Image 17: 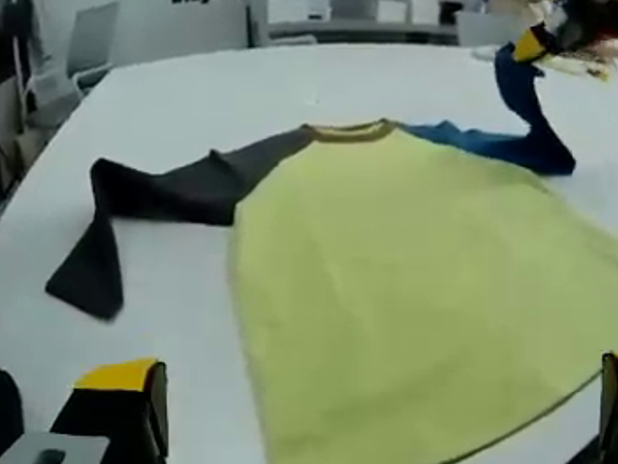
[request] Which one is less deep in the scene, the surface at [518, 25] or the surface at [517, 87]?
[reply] The surface at [517, 87].
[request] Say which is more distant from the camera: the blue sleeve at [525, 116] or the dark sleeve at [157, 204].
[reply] The blue sleeve.
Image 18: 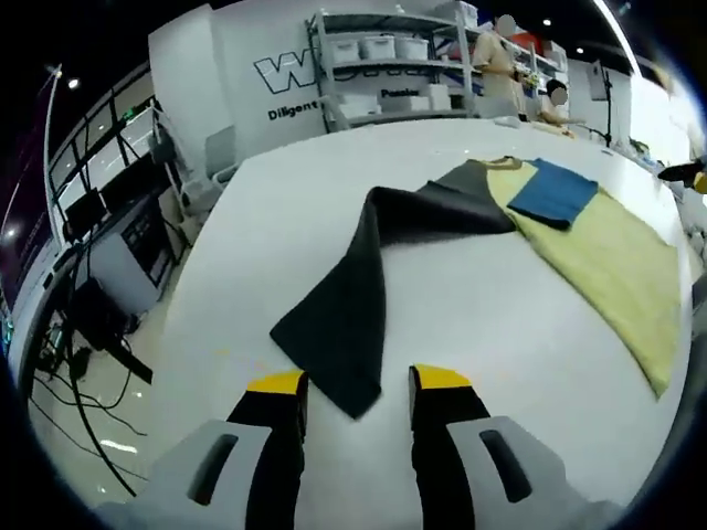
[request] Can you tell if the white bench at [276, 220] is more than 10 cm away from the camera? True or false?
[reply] True.
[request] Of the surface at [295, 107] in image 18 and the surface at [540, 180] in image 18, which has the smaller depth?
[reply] The surface at [540, 180] in image 18.
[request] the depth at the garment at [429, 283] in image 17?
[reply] 26.8 cm.
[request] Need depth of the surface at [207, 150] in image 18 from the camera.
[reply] 158.4 cm.
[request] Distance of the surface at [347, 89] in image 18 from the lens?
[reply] 204.8 cm.
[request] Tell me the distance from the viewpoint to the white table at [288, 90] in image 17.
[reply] 66.4 cm.
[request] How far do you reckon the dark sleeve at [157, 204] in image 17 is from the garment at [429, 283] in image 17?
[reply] 26.0 cm.
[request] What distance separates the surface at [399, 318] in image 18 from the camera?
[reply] 15.6 cm.
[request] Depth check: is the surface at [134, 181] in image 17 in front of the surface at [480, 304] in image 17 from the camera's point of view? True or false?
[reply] False.
